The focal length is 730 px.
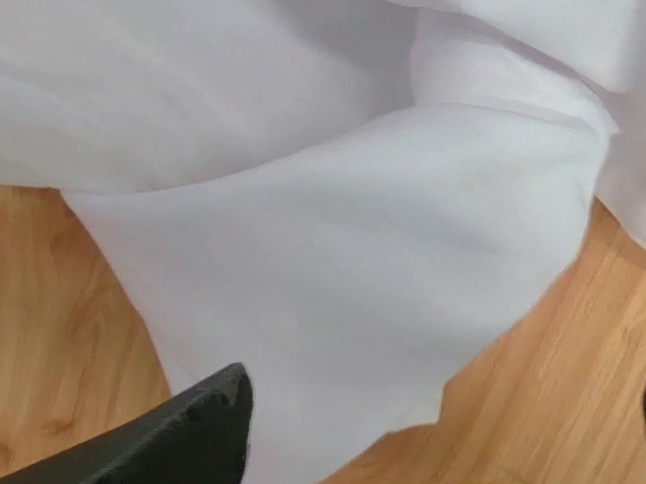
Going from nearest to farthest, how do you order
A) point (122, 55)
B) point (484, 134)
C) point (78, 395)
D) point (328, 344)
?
point (484, 134) < point (328, 344) < point (122, 55) < point (78, 395)

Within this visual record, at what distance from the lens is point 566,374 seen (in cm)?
24.0

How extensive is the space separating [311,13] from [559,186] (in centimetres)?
9.1

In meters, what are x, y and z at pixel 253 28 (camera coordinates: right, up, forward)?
(-0.018, 0.059, 0.211)

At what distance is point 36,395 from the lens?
237mm

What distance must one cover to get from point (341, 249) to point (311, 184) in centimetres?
1.6

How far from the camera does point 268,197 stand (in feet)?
0.526

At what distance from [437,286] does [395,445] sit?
0.333 feet

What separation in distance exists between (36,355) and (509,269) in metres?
0.150

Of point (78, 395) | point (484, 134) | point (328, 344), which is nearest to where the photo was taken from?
point (484, 134)

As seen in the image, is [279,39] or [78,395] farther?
[78,395]

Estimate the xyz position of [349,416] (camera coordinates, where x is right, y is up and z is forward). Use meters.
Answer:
(0.007, -0.045, 0.187)

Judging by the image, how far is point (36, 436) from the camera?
0.241 m

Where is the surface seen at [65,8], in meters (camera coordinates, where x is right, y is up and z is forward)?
(-0.065, 0.060, 0.207)

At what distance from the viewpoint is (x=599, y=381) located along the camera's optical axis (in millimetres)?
241

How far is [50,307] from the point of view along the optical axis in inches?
9.08

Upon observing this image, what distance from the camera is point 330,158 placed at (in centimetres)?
15.4

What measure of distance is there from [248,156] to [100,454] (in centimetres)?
12.9

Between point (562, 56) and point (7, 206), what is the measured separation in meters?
0.159

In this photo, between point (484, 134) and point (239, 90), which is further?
point (239, 90)

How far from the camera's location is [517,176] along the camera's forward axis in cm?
15.4

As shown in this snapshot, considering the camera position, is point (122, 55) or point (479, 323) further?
point (122, 55)

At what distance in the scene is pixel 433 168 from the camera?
151mm
